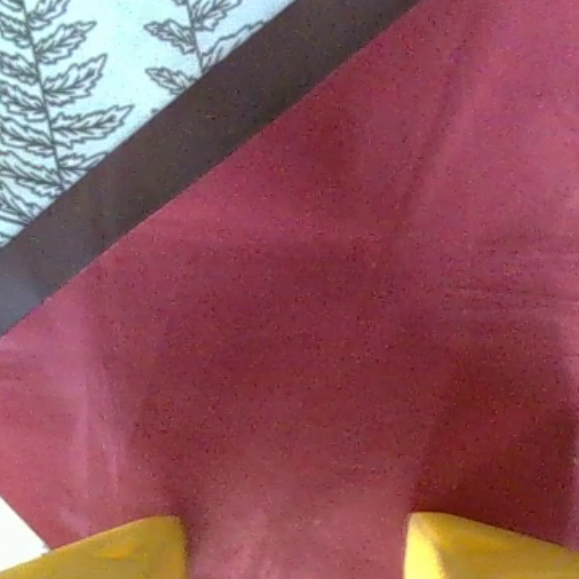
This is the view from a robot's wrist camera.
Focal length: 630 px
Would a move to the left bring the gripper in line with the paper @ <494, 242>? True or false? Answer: false
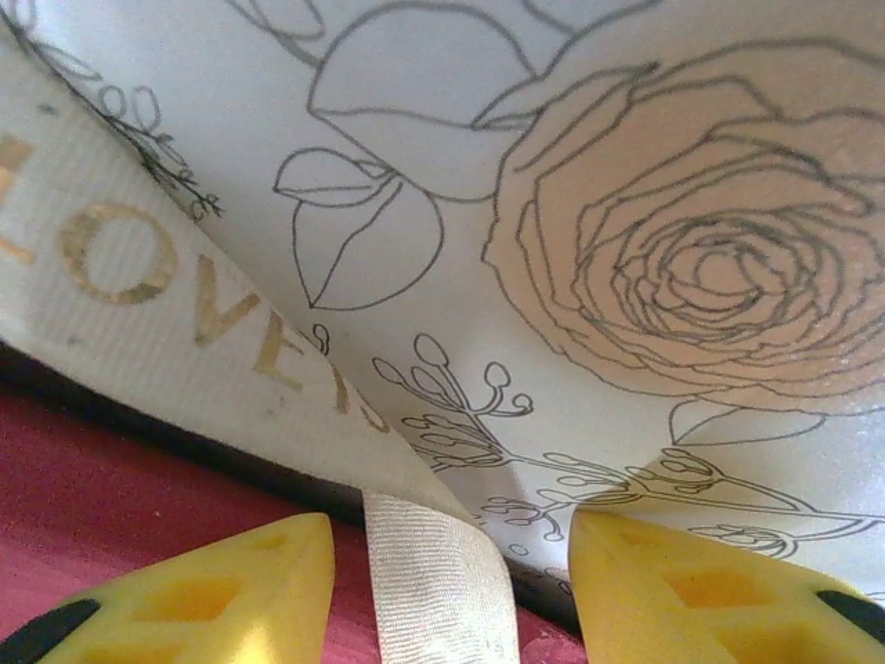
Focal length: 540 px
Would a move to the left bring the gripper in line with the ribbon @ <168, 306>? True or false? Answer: true
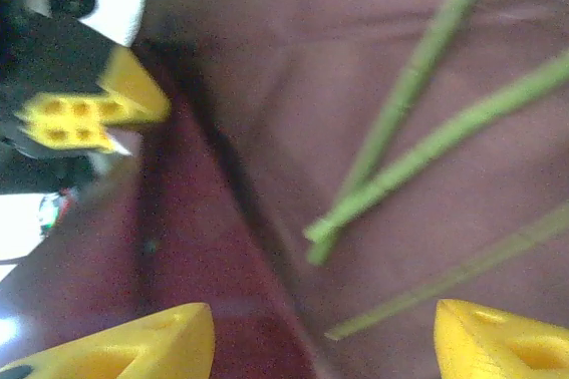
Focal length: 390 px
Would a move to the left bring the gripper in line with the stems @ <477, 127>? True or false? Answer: false
